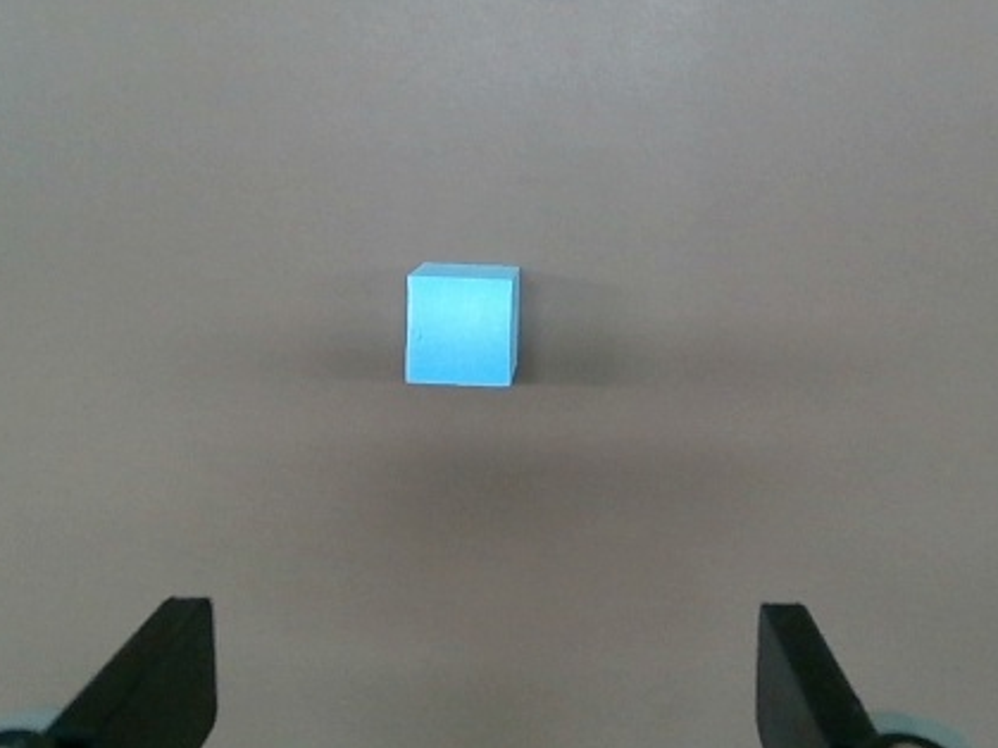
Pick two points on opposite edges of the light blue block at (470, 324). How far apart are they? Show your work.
True size ≈ 6.1 cm
Endpoints: (409, 323), (518, 326)
Apparent size = √((518 - 409)² + (326 - 323)²) = 109 px
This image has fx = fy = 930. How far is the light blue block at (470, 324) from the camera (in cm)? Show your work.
Distance = focal length · true size / apparent size = 930 · 6.1 / 109 = 52.0 cm
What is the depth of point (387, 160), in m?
0.560
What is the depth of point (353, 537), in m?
0.603
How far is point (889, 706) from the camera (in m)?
0.611
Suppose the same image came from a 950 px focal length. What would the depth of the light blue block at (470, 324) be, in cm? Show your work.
Distance = focal length · true size / apparent size = 950 · 6.1 / 109 = 53.2 cm
